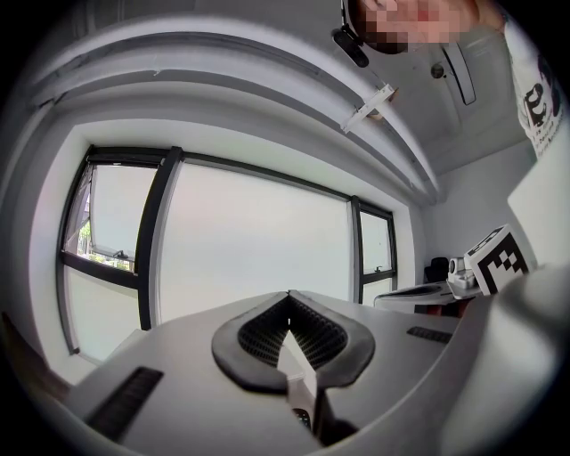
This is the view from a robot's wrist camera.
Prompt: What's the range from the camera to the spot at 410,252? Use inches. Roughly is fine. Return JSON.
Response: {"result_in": 55}

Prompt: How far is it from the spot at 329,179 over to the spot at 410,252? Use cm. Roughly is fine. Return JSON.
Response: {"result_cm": 150}

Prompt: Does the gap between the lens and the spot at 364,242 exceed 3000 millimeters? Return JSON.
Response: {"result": false}

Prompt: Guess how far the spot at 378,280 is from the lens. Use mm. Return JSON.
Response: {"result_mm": 1349}

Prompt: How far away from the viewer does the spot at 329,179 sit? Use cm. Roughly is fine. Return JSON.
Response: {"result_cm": 109}

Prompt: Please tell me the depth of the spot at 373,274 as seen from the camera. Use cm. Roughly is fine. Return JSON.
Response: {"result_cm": 132}

